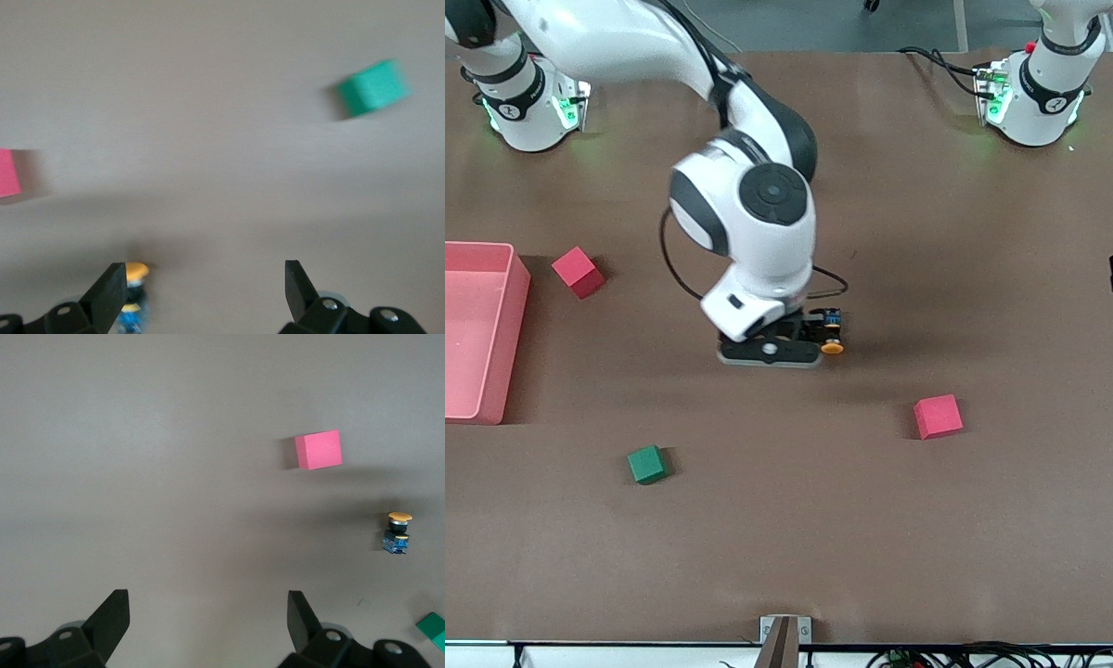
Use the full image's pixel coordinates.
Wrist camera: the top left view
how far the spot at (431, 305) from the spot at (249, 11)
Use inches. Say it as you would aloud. nineteen inches
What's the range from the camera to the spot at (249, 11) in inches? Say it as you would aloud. fourteen inches
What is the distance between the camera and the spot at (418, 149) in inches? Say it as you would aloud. fourteen inches
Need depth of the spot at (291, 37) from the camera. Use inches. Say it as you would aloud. fourteen inches
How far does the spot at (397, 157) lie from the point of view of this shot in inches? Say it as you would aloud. fourteen inches
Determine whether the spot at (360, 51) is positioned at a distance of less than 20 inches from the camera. yes
